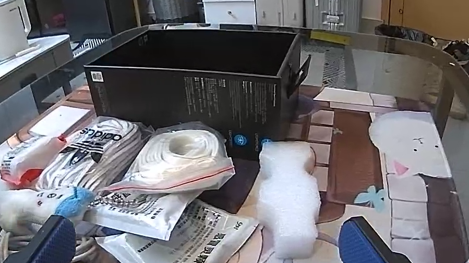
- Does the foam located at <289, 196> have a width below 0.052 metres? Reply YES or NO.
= YES.
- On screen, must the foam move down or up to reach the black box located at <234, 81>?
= up
